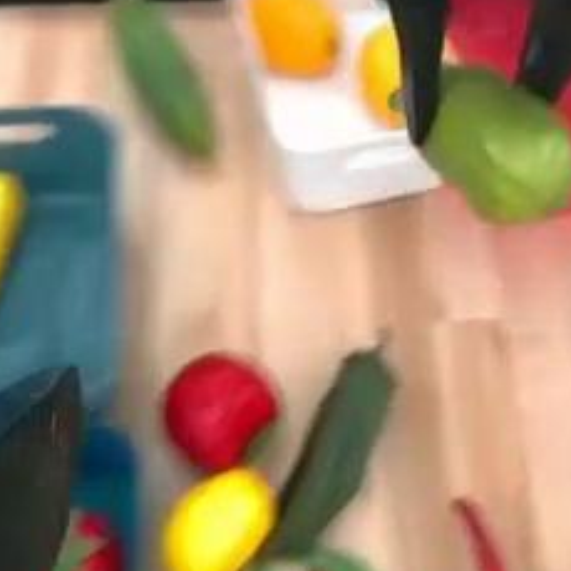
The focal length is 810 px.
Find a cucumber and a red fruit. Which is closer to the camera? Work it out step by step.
Cucumber: pixel (165, 83), depth ≈ 57.0 cm
Red fruit: pixel (222, 405), depth ≈ 42.3 cm
Comparison: 42.3 < 57.0
Closer to the camera: red fruit
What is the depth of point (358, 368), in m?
0.463
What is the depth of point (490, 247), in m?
0.542
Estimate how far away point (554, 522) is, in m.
0.452
